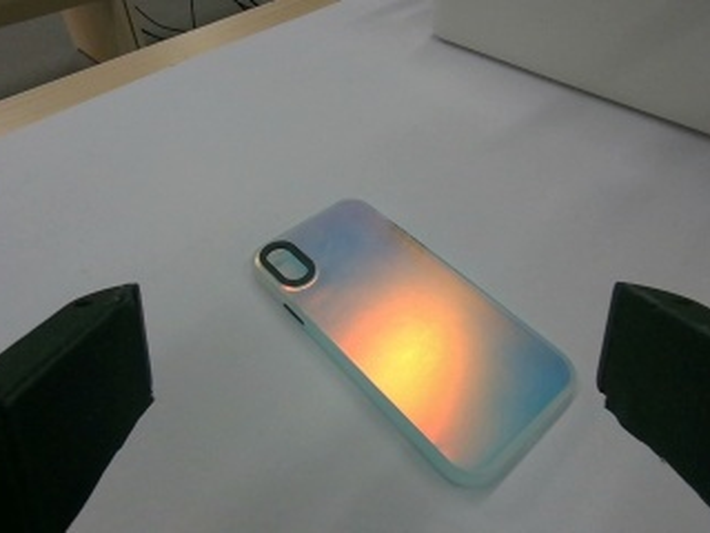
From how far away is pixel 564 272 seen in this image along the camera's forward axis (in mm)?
253

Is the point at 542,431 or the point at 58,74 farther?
the point at 58,74

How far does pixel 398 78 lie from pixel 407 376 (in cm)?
27.0

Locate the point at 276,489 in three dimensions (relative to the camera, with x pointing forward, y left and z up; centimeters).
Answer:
(17.4, 2.9, -8.1)

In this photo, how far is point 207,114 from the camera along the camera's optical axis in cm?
34.6

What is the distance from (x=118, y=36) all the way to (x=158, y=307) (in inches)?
67.80

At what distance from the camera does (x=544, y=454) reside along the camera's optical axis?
18.8 cm

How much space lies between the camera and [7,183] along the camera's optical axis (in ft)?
0.939

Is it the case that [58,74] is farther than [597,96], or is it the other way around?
[58,74]

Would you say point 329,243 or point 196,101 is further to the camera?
point 196,101

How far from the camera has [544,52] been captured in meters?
0.370

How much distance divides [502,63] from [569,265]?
23.1cm

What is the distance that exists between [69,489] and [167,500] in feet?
0.381

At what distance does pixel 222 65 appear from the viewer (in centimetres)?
39.8

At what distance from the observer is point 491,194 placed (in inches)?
11.59

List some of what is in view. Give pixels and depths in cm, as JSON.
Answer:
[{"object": "case", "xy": [413, 338], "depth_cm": 21.9}]

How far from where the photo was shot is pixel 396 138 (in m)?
0.331

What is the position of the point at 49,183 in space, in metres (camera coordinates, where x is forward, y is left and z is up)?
(0.288, 0.188, 0.051)
